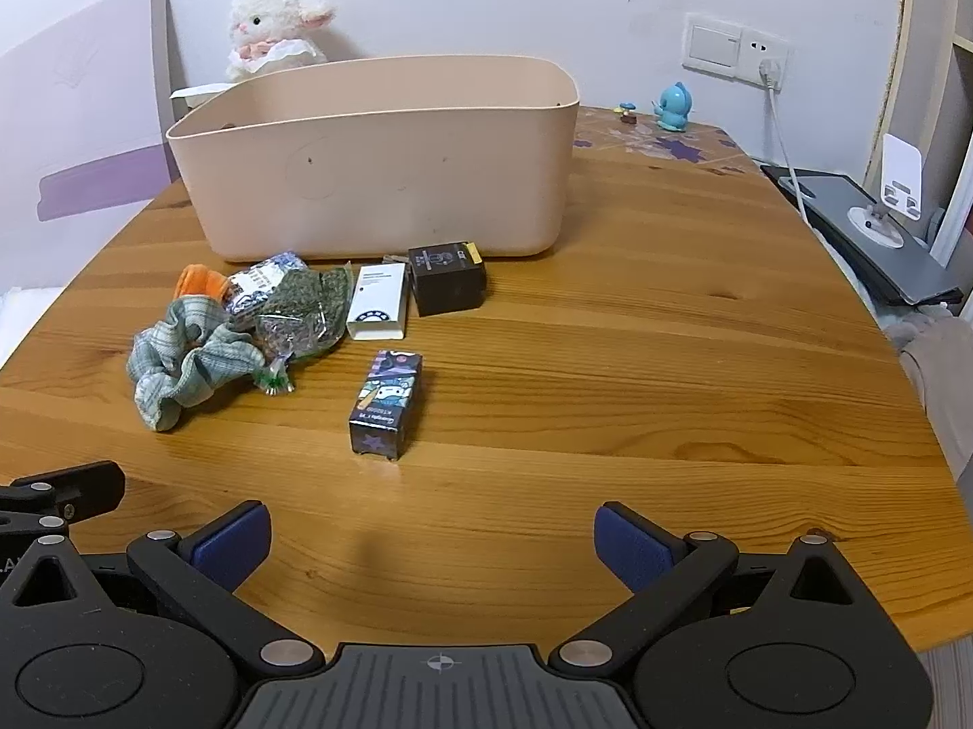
shallower of the white box located at x=376, y=312 and the white plush lamb located at x=271, y=18	white box
the white box located at x=376, y=312 span across (cm)	3.4
the black box located at x=448, y=272 physical width (cm)	4.5
